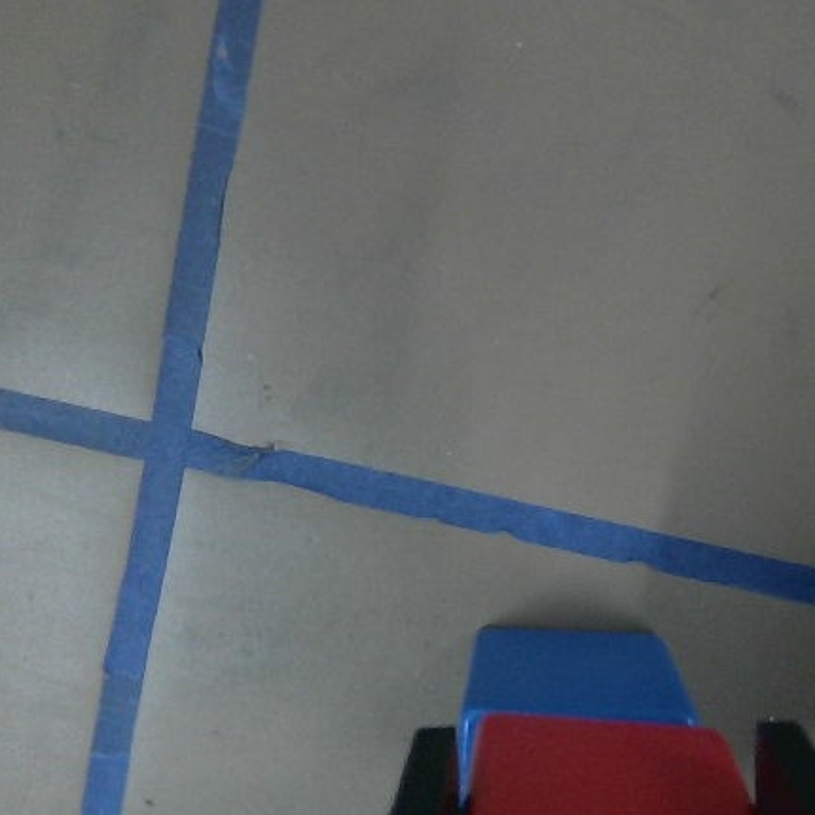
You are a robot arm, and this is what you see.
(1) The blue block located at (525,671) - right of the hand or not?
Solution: no
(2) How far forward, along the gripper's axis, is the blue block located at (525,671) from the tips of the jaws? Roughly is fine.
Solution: 4 cm
